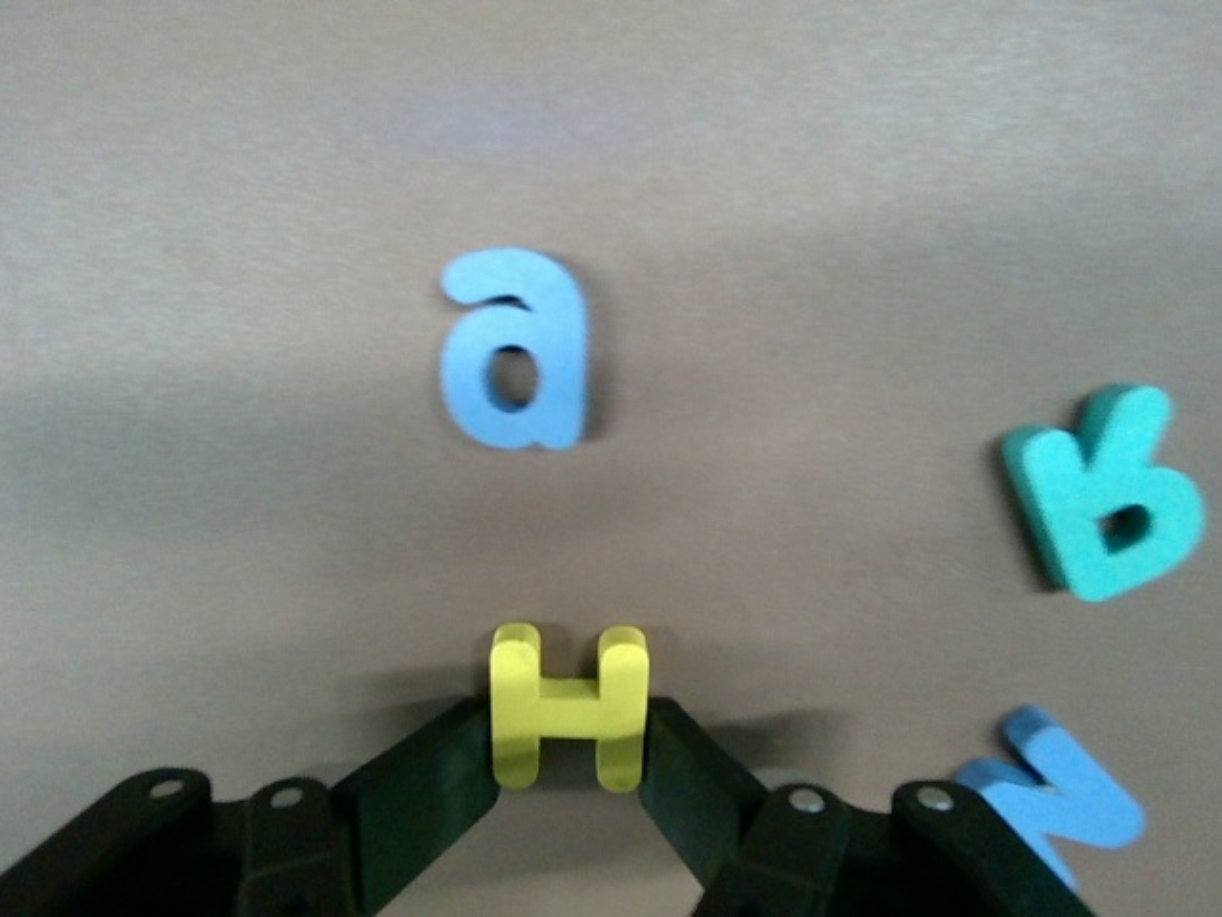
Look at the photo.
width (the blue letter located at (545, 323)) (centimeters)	2.3
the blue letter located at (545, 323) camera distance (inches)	4.8
